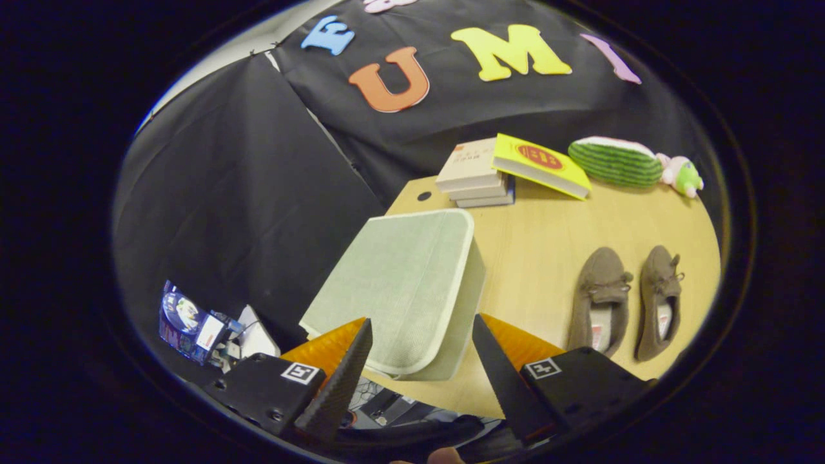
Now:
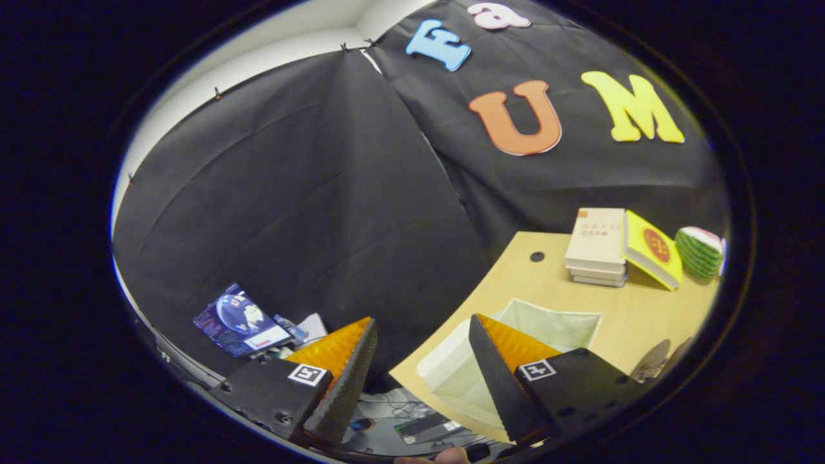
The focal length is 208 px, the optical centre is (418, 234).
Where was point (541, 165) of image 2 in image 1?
[416, 115]
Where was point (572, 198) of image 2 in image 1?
[452, 140]
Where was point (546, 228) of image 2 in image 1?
[433, 172]
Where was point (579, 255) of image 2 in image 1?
[454, 179]
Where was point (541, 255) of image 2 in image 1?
[428, 194]
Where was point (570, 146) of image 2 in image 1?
[441, 94]
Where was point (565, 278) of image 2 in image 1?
[451, 206]
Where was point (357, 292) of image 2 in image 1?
[275, 271]
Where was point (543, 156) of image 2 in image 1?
[415, 107]
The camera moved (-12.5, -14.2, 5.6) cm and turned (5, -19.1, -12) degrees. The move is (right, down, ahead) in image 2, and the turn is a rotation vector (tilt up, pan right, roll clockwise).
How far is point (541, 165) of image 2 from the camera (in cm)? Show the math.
Match in image 1: (416, 115)
Lens distortion: too large to triangulate
Depth ~ 60.8 cm
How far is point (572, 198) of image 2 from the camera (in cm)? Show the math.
Match in image 1: (452, 140)
Lens distortion: too large to triangulate
Depth ~ 59.5 cm
